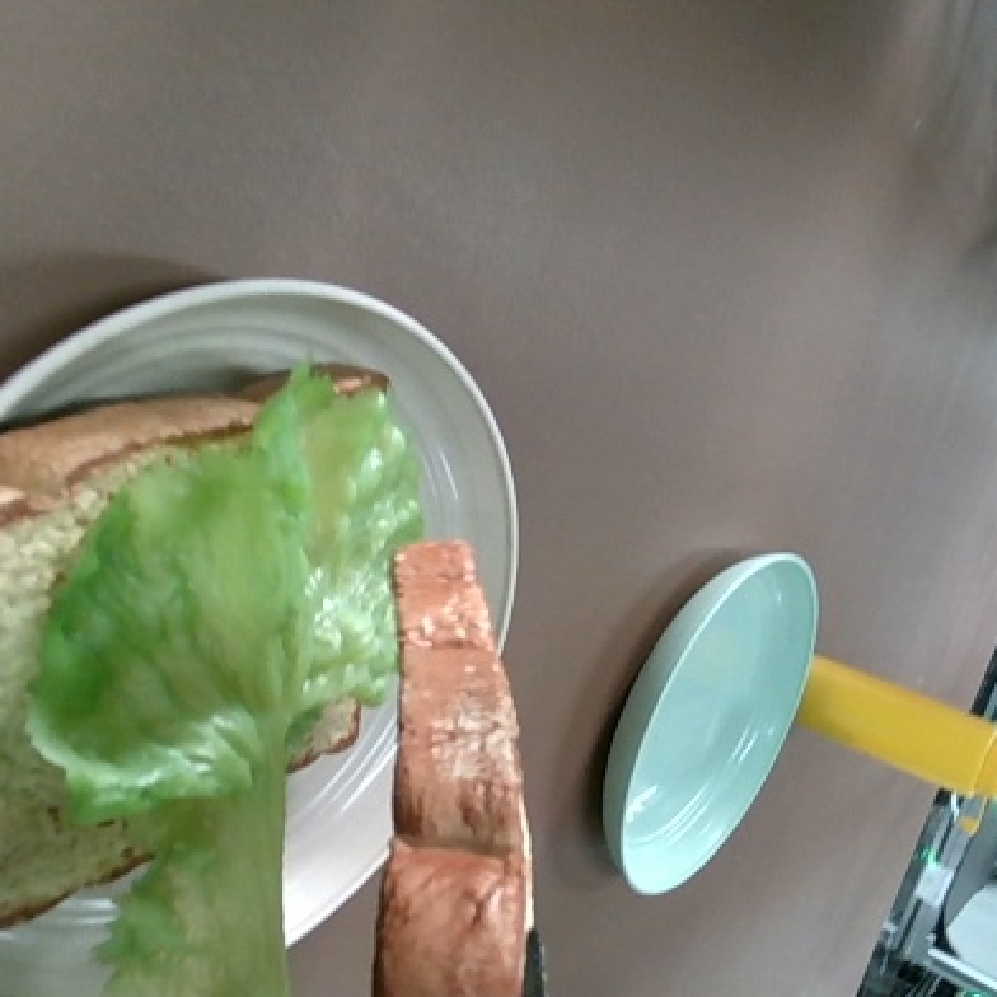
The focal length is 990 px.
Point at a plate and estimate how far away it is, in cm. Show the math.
Location: (710, 708)
Endpoints: (626, 879), (787, 555)
Apparent span = √((787 - 626)² + (879 - 555)²) = 362 px
Physical span ≈ 18.9 cm
Distance from the camera = focal length × physical span / apparent span = 990 × 18.9 / 362 = 51.7 cm
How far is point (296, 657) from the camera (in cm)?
21.6
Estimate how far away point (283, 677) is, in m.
0.215
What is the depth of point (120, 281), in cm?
21.5
